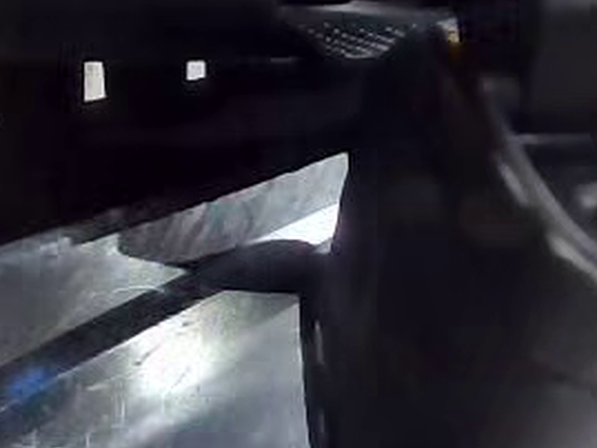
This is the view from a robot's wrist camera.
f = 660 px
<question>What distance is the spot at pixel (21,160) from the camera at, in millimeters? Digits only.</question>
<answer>80</answer>
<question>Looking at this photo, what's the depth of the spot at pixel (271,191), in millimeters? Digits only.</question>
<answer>91</answer>
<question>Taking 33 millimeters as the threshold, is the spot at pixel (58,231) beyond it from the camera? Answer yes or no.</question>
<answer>Yes</answer>
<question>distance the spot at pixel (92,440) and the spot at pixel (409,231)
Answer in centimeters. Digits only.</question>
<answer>5.5</answer>
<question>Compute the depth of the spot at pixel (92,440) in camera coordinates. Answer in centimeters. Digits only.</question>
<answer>9.2</answer>
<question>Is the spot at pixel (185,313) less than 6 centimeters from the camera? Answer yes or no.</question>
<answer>No</answer>
